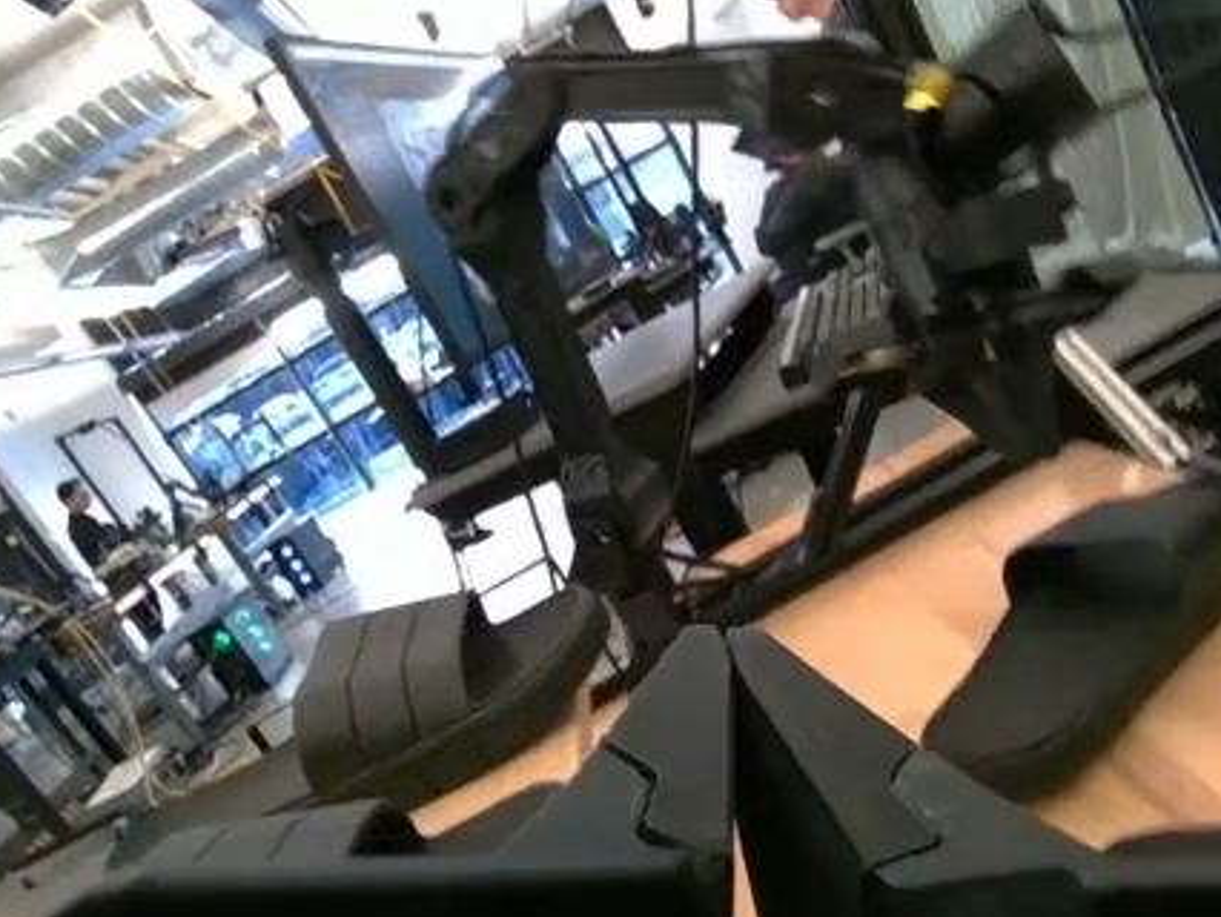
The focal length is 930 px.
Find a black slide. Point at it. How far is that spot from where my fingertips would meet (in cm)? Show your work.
Where the fingertips would meet: at (721, 660), depth ≈ 11.0 cm
Black slide: at (1127, 583), depth ≈ 47.7 cm
Forward = object depth − fingertip depth = 47.7 − 11.0 = 36.7 cm
Right of the fingertips ≈ 24.5 cm
Down from the fingertips ≈ 2.5 cm
Total distance = √(forward² + right² + down²) = √(36.7² + 24.5² + 2.5²) = 44.2 cm
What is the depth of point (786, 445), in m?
1.032
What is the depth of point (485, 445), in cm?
124.9
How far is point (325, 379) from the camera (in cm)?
557.1
